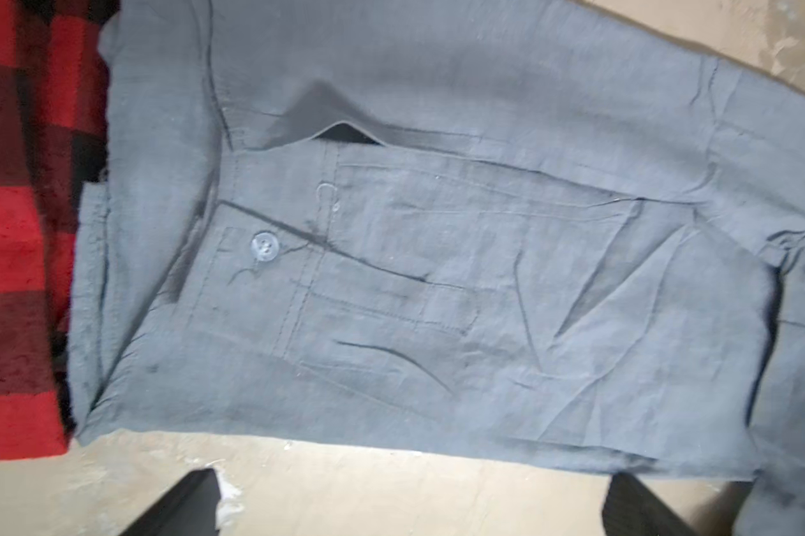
(1) Measuring sideways from the grey shirt at 610,262, which edge of the frame, left or right, could a ruler reach in the shortest distance?
A. right
B. left
Solution: A
(2) Gust hitting the grey shirt at 610,262 on its centre-facing side: would it move right or left in the photo?
A. right
B. left
Solution: A
